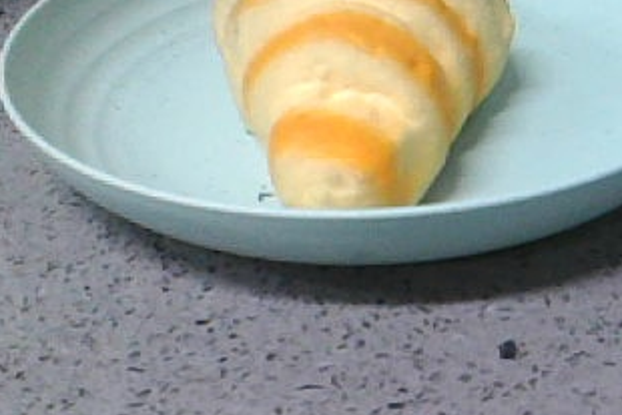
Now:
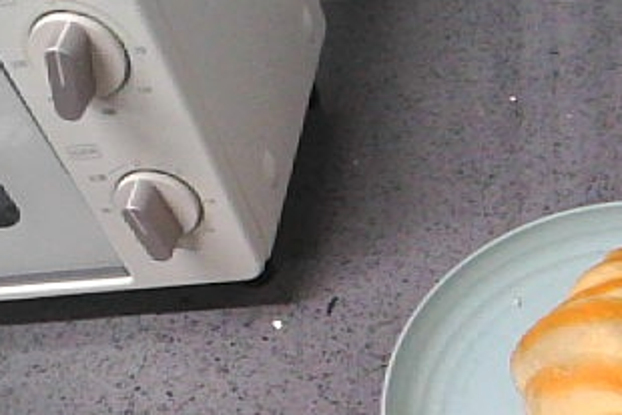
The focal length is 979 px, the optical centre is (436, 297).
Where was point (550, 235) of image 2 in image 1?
out of view
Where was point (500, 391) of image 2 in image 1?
[201, 77]
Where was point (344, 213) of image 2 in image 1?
out of view
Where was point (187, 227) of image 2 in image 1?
out of view
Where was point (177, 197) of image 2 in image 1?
out of view
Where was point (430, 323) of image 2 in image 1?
out of view
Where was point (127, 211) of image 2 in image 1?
out of view
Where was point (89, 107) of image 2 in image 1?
out of view
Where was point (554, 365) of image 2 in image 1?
out of view
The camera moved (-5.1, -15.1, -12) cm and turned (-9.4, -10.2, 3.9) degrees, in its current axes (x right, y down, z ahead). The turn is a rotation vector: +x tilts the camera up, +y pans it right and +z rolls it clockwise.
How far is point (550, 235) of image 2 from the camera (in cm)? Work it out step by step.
Match in image 1: out of view, so can't triangulate
Depth: about 44.3 cm
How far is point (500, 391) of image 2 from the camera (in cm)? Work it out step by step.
Match in image 1: (201, 77)
Lens distortion: small
Without the rotation = (201, 77) rotated by (9.4, 10.2, -3.9) degrees = (353, -80)
Disparity in y = -80 - 391 = -471 px
Pixels from centre = -80 - 297 = -377 px
Depth = (focal length * move down - pixels from centre * move ahead) / disparity = (979 * (-15.1) - (-377) * (-12)) / (-471) = (-14782.9 - 4524) / (-471) = -19306.9 / (-471) = 41.0 cm
